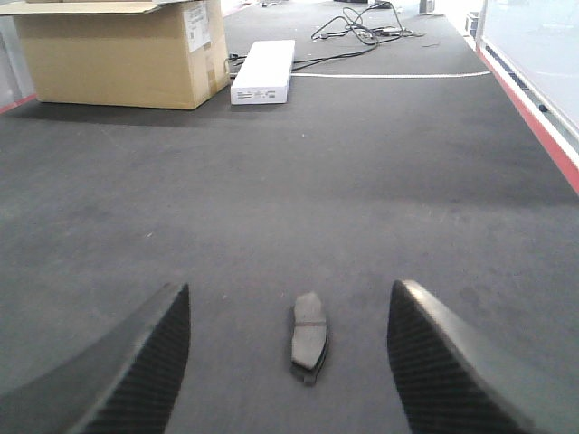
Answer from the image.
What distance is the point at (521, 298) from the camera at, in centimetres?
The camera sees the point at (521, 298) at a depth of 49.3 cm.
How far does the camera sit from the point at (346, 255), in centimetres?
The range from the camera to the point at (346, 255) is 57.5 cm.
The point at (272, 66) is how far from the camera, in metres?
The z-distance from the camera to the point at (272, 66) is 1.271 m.
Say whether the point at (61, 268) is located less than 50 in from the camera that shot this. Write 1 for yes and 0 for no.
1
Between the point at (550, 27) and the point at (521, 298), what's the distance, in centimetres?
The distance from the point at (550, 27) to the point at (521, 298) is 81.1 cm.
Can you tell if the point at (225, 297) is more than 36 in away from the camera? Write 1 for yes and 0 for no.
0
